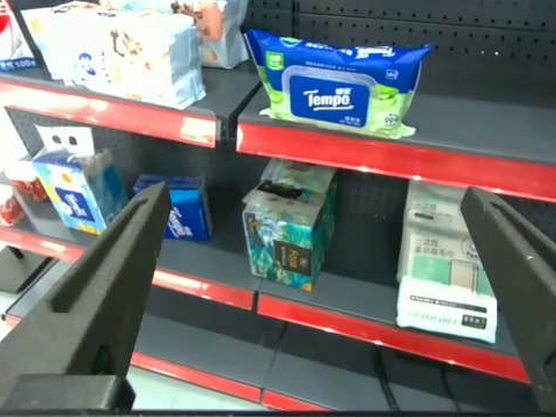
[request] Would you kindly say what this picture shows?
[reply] It shows a gripper's two dark jaws in front of store-style shelves holding packaged tissues, wipes and similar goods.
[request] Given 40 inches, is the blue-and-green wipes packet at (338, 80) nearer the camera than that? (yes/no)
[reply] yes
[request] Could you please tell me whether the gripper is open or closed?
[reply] It is open.
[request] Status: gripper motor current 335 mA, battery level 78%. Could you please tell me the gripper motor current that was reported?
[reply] 335 mA
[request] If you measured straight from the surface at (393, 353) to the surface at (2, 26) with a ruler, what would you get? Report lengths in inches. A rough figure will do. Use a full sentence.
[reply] A straight line from the surface at (393, 353) to the surface at (2, 26) would be 42 inches long.
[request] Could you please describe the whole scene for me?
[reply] Dark shelves with shiny red front strips hold a scattering of packaged goods, including a Tempo packet on the upper shelf and several boxes and packs on the shelf below. The lowest visible shelf area looks mostly empty apart from some dark cables. Two dark gripper jaws reach in from the left and right sides of the view.
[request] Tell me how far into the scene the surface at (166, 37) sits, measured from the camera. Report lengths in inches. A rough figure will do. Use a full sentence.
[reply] The z-distance from the camera to the surface at (166, 37) is 19 inches.
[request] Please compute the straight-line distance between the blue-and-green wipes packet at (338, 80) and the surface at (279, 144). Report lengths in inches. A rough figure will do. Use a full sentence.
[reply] distance from the blue-and-green wipes packet at (338, 80) to the surface at (279, 144) is roughly 5 inches
